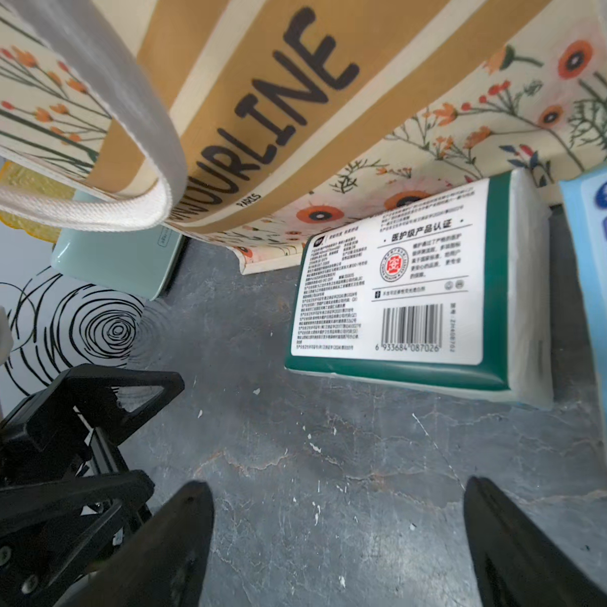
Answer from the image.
Query: Should the gripper go up or down in the onboard camera view so it's aimed squarely at the cream flowered canvas bag at <328, 108>?
Result: up
Query: find the forward offset of the cream flowered canvas bag at <328, 108> from the fingertips along the tool axis
Result: 104 millimetres
